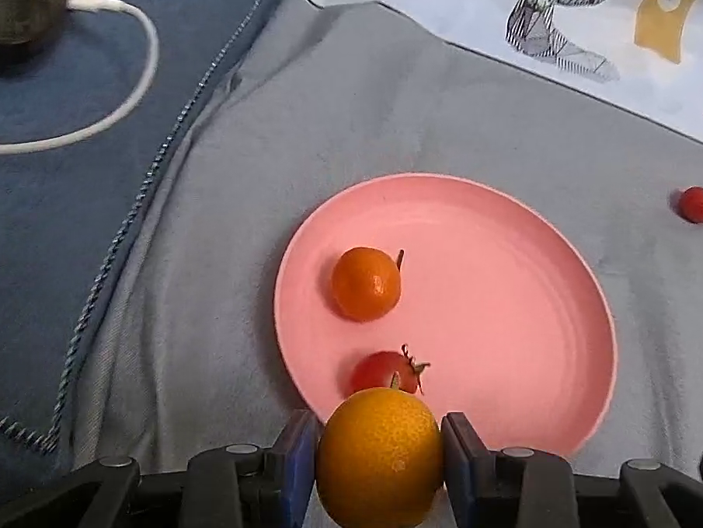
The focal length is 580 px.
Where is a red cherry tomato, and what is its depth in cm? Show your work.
Pixel: (378, 370)
Endpoints: (353, 370), (423, 370)
Span in pixels = 423 − 353 = 70 px
Real span ≈ 3.6 cm
Depth = focal length × real span ÷ span in pixels = 580 × 3.6 ÷ 70 = 29.8 cm
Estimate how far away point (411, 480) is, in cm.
12.6
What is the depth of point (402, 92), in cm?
44.0
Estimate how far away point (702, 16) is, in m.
0.558
